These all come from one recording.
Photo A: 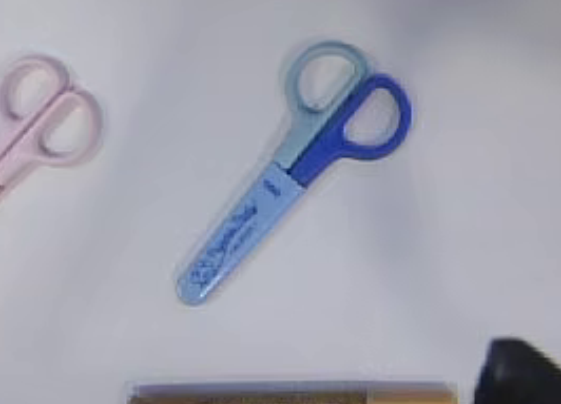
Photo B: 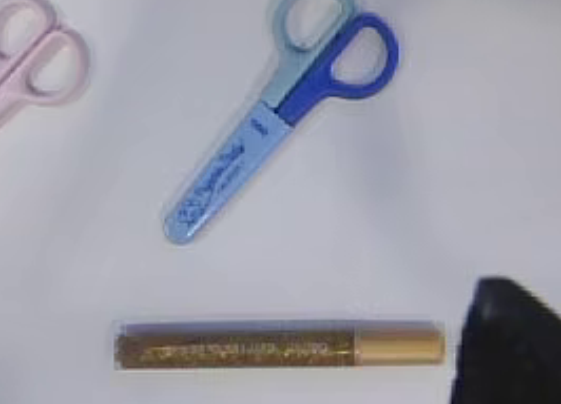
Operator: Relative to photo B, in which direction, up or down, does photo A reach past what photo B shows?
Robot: up
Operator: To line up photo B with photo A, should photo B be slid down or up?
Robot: down
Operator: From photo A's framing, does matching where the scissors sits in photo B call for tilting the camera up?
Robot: no
